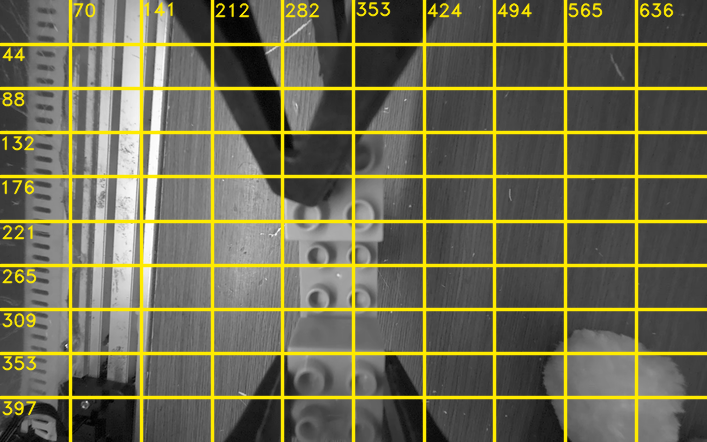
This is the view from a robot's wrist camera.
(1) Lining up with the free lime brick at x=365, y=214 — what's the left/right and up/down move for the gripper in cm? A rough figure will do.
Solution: 1 centimeter right, then 6 centimeters up
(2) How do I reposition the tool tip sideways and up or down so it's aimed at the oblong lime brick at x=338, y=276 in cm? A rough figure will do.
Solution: 0 centimeters left, then 3 centimeters up
